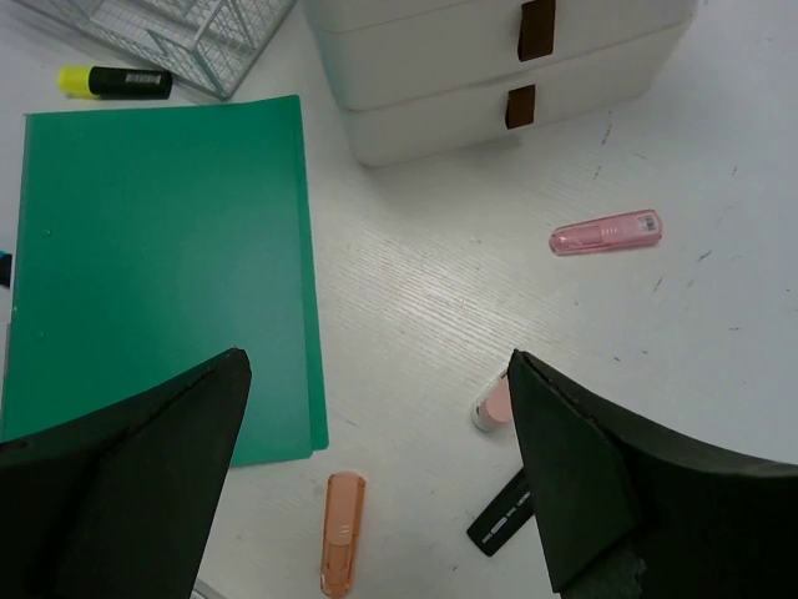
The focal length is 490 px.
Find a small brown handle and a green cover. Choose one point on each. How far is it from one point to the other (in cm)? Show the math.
Small brown handle: pixel (536, 40), depth: about 30.3 cm
Green cover: pixel (165, 248), depth: about 41.1 cm
Gap in the image plane: about 30.8 cm
Depth gap = 41.1 - 30.3 = 10.8 cm
Straight-line distance = sqrt(gap in the image plane^2 + depth gap^2) = sqrt(30.8^2 + 10.8^2) = 32.6 cm
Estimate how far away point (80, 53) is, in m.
0.480
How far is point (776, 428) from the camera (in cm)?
35.2
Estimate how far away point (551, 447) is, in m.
0.111
